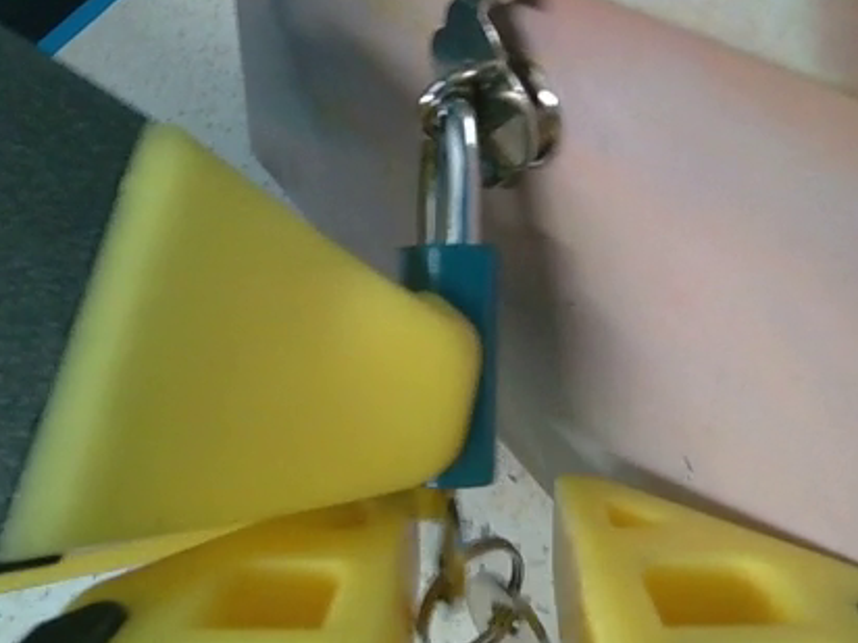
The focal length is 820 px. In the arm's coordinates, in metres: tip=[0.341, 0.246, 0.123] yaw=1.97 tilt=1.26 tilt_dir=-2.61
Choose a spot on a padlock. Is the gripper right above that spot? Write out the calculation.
Padlock: pixel (450, 267)
Going straight down, the gripper lands at: (485, 516)
Gap right in the picture ≈ 0.009 m, ignoring height (the point only appears left of the landing spot because of the viewpoint)
Gap up in the picture ≈ 0.013 m
Picture right, in the arm's axes = (cos(yaw), sin(yaw)) = (cos(1.97), sin(1.97)) = (-0.389, 0.921)
Picture up, in the arm's axes = (-sin(yaw), cos(yaw)) = (-0.921, -0.389)
Move = gap right · picture right + gap up · picture up = 0.009 · (-0.389, 0.921) + 0.013 · (-0.921, -0.389) = (-0.015, 0.003) m
New position = tip + move = (0.341, 0.246) + (-0.015, 0.003) = (0.326, 0.249) m
Length of the move = √((-0.015)² + 0.003²) = 0.015 m
Lined up (within 0.02 m)? 0.015 < 0.02, so yes
